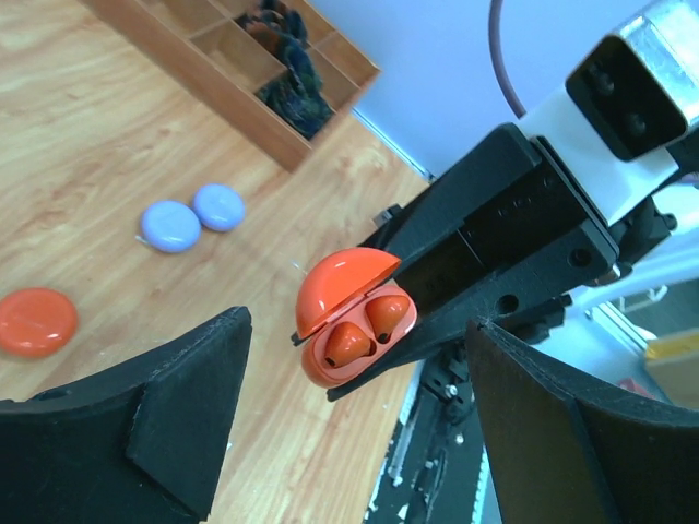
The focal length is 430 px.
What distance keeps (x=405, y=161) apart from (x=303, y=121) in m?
0.23

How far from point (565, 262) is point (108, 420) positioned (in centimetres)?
15.6

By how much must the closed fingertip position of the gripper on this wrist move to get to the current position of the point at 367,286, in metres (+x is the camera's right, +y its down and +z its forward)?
(0.005, -0.011, 0.005)

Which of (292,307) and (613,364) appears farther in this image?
(613,364)

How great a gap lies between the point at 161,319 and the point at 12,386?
10.5cm

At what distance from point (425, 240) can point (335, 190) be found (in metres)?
0.39

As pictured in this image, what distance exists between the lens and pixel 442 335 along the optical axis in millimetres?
173

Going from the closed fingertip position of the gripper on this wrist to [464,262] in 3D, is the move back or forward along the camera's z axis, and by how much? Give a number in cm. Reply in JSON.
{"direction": "forward", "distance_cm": 5.5}

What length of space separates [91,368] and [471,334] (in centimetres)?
29.3

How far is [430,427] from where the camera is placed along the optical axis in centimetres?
45.8

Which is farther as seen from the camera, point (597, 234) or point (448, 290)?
point (448, 290)

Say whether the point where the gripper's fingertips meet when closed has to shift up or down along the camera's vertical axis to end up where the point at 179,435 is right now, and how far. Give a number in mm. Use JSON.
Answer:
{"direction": "down", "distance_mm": 18}

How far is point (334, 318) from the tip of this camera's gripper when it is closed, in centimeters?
0.7

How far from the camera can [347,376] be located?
0.15m

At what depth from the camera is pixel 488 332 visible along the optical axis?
121 mm

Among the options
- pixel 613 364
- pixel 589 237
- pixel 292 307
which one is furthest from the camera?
pixel 613 364

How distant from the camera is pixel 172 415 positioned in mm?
88

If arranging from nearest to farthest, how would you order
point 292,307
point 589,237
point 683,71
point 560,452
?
point 560,452, point 683,71, point 589,237, point 292,307

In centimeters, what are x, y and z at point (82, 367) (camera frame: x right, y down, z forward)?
(-19.9, 7.4, 30.7)

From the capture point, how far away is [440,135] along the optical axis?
71.1 cm

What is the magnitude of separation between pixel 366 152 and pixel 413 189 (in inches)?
3.55

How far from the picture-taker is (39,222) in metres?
0.34

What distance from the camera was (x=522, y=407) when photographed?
93mm

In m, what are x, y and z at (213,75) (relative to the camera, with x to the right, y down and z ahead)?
(-0.156, -0.207, 0.462)

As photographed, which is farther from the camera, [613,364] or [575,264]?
[613,364]

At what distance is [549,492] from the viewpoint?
0.261ft

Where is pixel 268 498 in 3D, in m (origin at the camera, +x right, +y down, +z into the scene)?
(-0.070, 0.185, 0.336)
